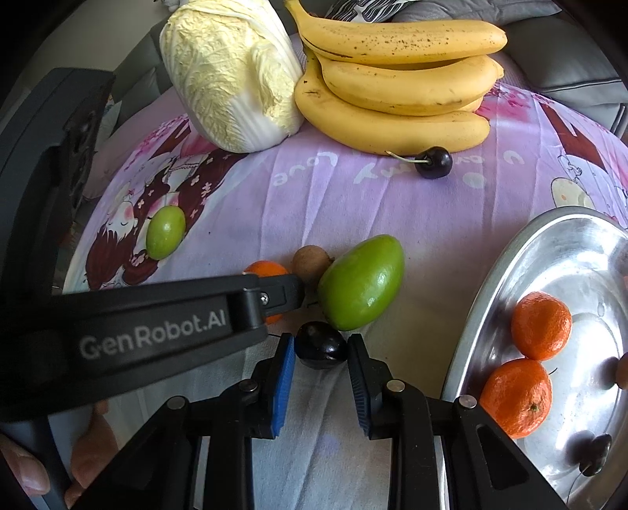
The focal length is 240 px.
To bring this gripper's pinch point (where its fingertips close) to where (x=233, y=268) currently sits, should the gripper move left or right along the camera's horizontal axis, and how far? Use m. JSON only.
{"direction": "left", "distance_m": 0.062}

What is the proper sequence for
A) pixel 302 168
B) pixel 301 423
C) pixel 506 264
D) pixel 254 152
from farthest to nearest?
pixel 254 152, pixel 302 168, pixel 301 423, pixel 506 264

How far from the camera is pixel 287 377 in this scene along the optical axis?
9.5 centimetres

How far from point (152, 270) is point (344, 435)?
0.731ft

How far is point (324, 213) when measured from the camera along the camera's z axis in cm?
16.0

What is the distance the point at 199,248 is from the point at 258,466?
17.2 centimetres

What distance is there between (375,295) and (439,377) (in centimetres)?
5.5

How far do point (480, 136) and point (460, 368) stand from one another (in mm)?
179

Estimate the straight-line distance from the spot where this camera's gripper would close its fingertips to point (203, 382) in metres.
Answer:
0.088

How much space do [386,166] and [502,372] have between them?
0.508 ft

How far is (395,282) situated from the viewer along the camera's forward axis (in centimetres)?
11.4

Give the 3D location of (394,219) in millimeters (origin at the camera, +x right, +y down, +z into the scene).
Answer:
(48, -36, 144)

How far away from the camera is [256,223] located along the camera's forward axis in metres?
0.174

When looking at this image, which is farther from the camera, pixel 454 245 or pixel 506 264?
pixel 454 245

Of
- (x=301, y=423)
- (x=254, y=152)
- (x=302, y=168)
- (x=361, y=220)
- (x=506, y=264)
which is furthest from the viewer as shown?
(x=254, y=152)

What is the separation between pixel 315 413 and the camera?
0.379 feet

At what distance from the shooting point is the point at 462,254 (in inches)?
4.76

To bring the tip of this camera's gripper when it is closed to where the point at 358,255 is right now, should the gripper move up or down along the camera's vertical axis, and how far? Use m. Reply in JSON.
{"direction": "up", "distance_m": 0.046}

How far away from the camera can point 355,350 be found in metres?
0.103

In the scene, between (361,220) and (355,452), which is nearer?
(355,452)

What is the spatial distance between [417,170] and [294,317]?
12.9 cm

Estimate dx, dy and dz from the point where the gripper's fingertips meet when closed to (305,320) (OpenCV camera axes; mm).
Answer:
(-9, -11, 9)

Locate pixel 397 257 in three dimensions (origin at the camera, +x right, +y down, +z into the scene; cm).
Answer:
(3.9, -0.9, 11.5)

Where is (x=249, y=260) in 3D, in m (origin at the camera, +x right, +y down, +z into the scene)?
(-0.049, -0.012, 0.164)

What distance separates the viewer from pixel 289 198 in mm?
172

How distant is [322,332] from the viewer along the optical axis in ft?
0.379
